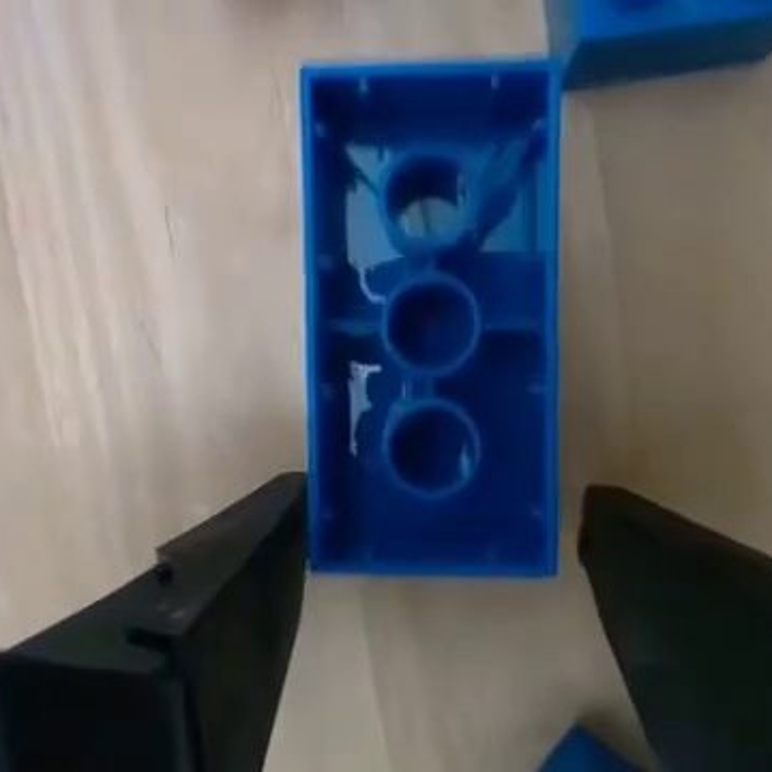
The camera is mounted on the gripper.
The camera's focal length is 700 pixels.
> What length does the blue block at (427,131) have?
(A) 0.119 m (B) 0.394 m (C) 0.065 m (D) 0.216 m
C
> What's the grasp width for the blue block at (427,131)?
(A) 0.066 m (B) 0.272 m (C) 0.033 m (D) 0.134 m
C
